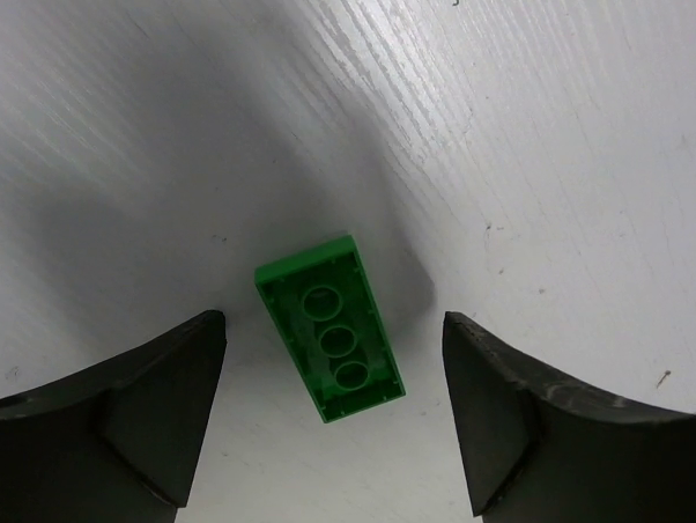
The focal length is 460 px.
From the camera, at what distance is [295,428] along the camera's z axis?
17.9 cm

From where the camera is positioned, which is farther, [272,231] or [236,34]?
[272,231]

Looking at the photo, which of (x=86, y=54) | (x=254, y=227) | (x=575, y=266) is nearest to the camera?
(x=86, y=54)

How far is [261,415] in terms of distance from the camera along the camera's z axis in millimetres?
174

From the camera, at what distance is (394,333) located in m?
0.167

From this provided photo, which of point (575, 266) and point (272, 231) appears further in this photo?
point (575, 266)

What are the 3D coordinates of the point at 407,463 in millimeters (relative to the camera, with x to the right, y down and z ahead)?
(27, 90, 200)

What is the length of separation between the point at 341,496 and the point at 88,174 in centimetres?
16.7

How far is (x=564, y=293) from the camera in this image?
17.1 cm

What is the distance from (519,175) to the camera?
147 millimetres

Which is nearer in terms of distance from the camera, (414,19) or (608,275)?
(414,19)

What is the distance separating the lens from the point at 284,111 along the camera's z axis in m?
0.127

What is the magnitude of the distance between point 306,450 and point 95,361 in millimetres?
89

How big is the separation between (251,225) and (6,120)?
0.068 meters

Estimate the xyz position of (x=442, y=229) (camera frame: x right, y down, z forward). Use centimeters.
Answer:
(3.1, -1.0, 15.1)

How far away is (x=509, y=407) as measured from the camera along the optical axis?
84 millimetres

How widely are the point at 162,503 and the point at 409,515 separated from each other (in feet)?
0.506

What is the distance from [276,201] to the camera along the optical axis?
0.451ft

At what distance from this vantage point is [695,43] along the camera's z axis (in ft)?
0.449

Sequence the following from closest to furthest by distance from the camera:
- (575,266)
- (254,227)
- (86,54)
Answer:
(86,54), (254,227), (575,266)

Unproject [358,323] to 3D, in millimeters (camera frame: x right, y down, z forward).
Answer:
(4, 21, 152)

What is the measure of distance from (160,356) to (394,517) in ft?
0.553

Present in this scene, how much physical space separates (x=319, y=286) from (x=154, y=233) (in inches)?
2.05
